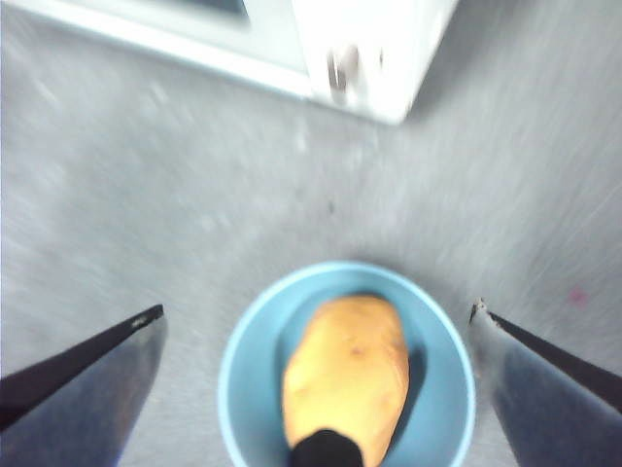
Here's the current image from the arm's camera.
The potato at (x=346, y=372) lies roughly 87 millimetres from the fingertips.
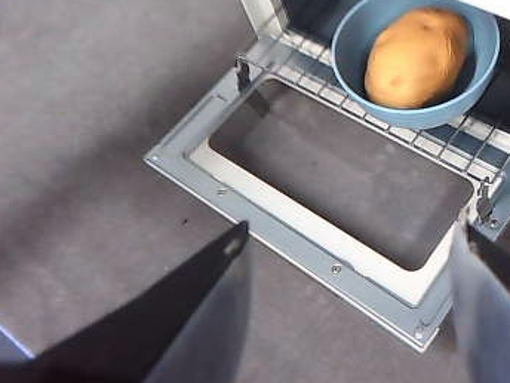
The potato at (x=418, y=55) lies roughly 337 millimetres from the fingertips.
